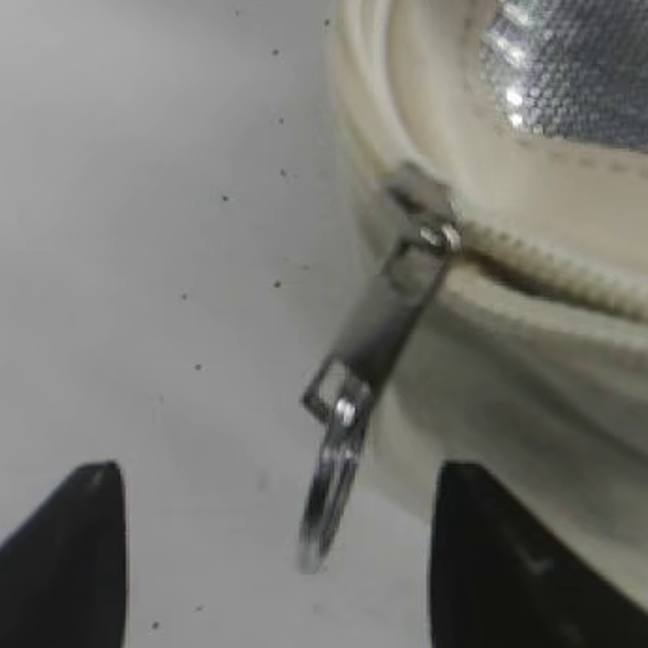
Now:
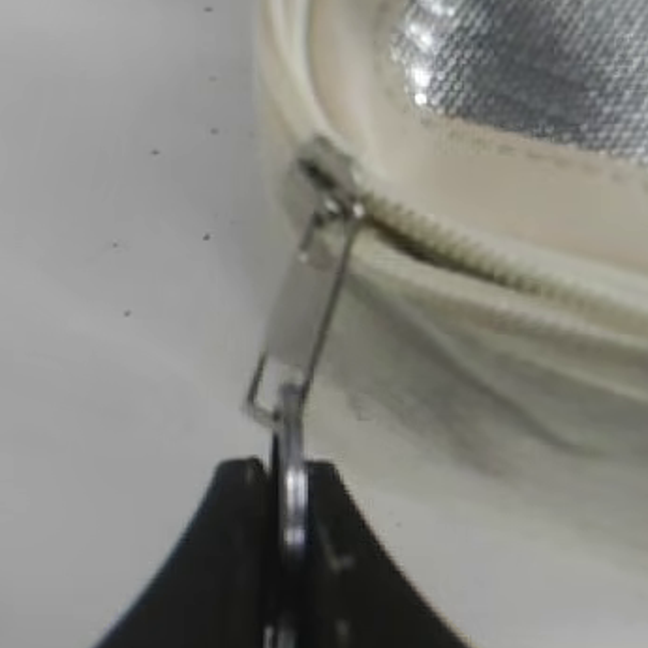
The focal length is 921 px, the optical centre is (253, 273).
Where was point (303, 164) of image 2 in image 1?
[391, 192]
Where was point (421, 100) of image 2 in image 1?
[516, 119]
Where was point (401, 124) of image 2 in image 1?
[495, 146]
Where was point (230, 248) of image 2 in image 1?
[305, 294]
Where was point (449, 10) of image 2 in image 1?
[540, 21]
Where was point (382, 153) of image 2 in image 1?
[479, 178]
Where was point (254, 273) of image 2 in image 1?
[332, 319]
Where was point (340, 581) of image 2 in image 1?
on the gripper
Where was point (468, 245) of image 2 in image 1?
[586, 276]
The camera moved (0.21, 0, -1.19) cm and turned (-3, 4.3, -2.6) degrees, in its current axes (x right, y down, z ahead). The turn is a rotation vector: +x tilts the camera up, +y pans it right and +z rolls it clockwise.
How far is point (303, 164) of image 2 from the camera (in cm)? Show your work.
Match in image 1: (391, 192)
Lens distortion: small
With the camera's turn undone = (391, 192) rotated by (3, -4.3, 2.6) degrees = (326, 149)
Parallax in x = 326 - 303 = 23 px
Pixels from centre = 326 - 253 = 73 px
Depth = (focal length * move right - pixels from centre * move ahead) / parallax = (921 * 0.21 - 73 * (-1.19)) / 23 = (193.41 - (-86.87)) / 23 = 280.28 / 23 = 12.2 cm
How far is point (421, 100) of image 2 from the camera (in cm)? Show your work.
Match in image 1: (516, 119)
Lens distortion: small
With the camera's turn undone = (516, 119) rotated by (3, -4.3, 2.6) degrees = (453, 83)
Parallax in x = 453 - 421 = 32 px
Pixels from centre = 453 - 253 = 200 px
Depth = (focal length * move right - pixels from centre * move ahead) / parallax = (921 * 0.21 - 200 * (-1.19)) / 32 = (193.41 - (-238)) / 32 = 431.41 / 32 = 13.5 cm
